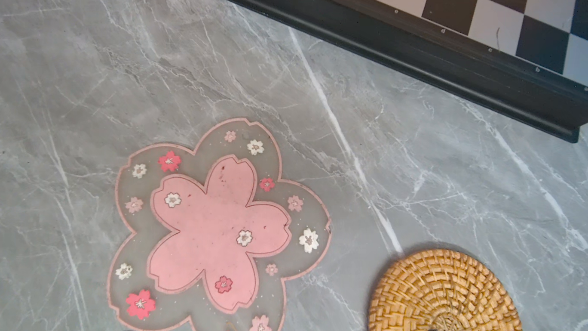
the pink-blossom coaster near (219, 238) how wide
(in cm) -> 14.6cm
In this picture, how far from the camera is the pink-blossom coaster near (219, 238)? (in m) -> 0.202m
